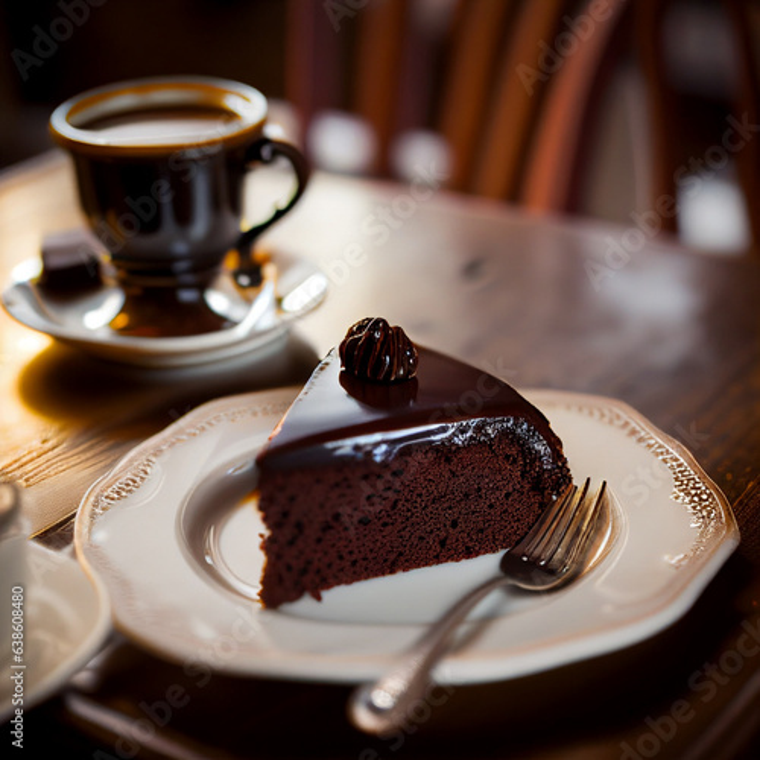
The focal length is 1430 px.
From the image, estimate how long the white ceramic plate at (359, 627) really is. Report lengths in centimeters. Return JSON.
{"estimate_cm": 20.8}
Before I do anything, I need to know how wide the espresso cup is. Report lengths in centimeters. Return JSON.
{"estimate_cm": 8.9}
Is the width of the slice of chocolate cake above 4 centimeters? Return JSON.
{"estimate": true}
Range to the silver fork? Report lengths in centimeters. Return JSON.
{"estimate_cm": 46.8}
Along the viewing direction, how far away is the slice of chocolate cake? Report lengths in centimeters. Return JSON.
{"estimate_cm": 48.9}
